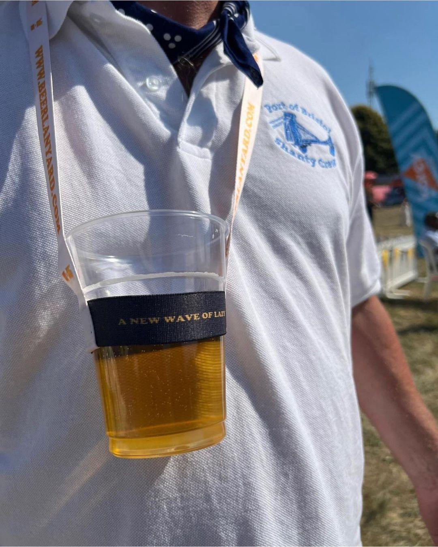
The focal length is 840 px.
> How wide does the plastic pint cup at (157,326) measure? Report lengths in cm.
The real width of the plastic pint cup at (157,326) is roughly 7.6 cm.
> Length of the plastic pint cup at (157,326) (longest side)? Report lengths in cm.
Judging from the image, the plastic pint cup at (157,326) is about 14.5 cm long.
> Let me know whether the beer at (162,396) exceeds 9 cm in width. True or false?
false
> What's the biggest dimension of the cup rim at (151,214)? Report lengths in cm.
From one end to the other, the cup rim at (151,214) is roughly 9.5 cm.
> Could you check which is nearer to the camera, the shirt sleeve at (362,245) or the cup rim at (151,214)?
Between the shirt sleeve at (362,245) and the cup rim at (151,214), the one more in the foreground is the cup rim.
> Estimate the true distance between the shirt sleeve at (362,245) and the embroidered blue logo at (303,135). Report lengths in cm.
The distance separating the shirt sleeve at (362,245) and the embroidered blue logo at (303,135) is roughly 15.2 cm.
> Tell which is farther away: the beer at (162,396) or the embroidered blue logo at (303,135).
From the camera's viewpoint, the farther of the beer at (162,396) and the embroidered blue logo at (303,135) is the embroidered blue logo.
